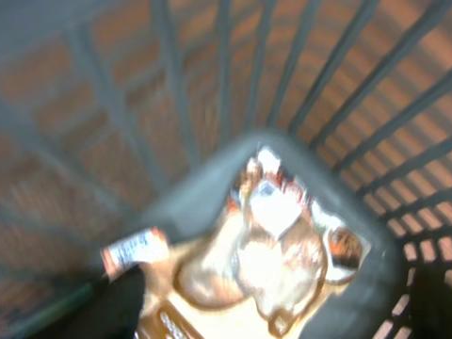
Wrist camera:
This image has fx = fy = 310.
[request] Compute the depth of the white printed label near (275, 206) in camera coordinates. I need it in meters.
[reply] 0.314 m.
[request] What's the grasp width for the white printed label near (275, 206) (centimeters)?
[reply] 5.0 cm.
